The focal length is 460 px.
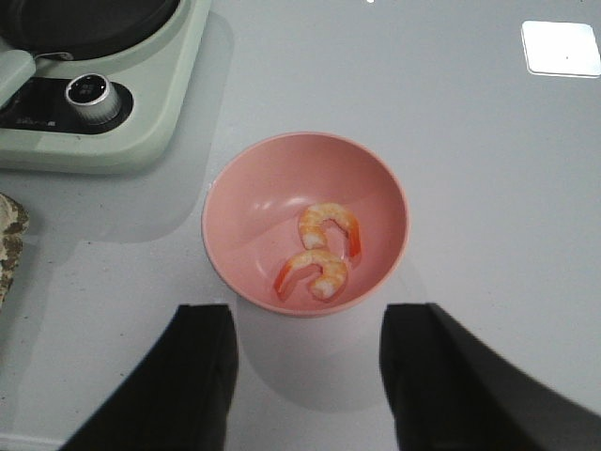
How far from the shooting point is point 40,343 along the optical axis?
1.066 ft

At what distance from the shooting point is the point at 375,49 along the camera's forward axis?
458 millimetres

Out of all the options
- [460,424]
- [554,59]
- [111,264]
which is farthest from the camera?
[554,59]

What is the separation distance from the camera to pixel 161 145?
0.354 metres

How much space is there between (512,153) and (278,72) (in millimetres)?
223

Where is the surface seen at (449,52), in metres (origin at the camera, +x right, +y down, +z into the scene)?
(0.148, -0.158, 0.453)

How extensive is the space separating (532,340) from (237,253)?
8.29 inches

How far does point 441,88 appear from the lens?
430 mm

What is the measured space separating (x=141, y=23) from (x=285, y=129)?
0.143m

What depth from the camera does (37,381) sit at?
312 millimetres

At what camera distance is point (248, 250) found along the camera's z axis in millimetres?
336

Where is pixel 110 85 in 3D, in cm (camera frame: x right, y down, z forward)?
(-13.5, -9.3, 33.6)

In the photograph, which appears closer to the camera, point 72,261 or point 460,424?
point 460,424

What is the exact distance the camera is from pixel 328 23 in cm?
47.6

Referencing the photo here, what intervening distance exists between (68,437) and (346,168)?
10.15 inches

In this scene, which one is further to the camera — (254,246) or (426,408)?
(254,246)

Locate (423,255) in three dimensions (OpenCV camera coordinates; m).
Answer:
(0.095, 0.031, 0.349)

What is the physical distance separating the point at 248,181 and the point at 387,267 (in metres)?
0.117

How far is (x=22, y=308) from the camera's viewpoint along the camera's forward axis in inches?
13.28

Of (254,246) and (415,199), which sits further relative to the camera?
(415,199)

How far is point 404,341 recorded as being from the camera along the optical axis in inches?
3.81

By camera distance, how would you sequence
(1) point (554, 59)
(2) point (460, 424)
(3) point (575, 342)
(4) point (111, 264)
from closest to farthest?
(2) point (460, 424)
(3) point (575, 342)
(4) point (111, 264)
(1) point (554, 59)

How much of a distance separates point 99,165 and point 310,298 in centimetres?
18.2
